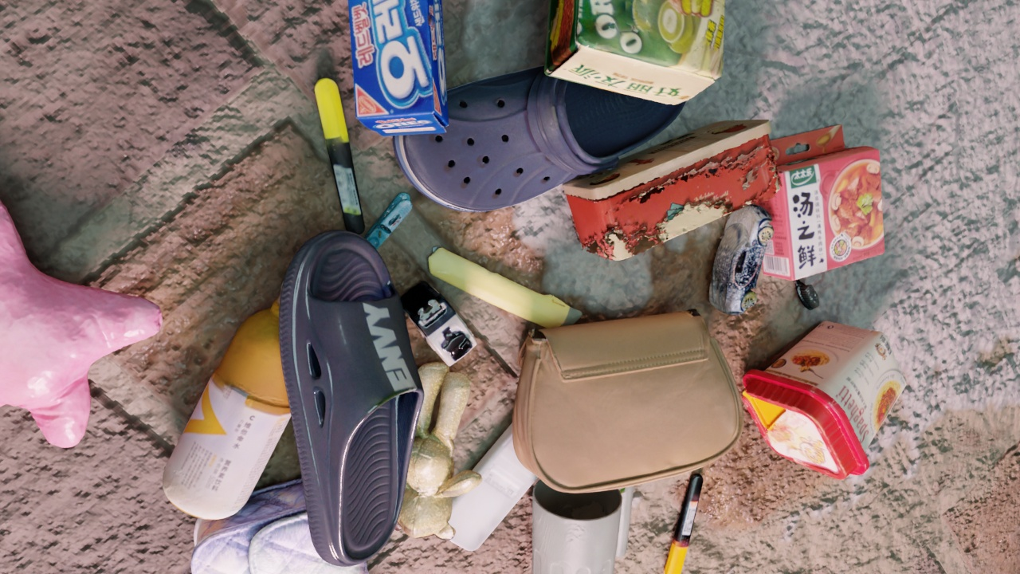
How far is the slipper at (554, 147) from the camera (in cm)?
57.7
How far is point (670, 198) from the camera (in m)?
0.58
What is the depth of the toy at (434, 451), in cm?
64.0
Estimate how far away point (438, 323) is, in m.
0.59
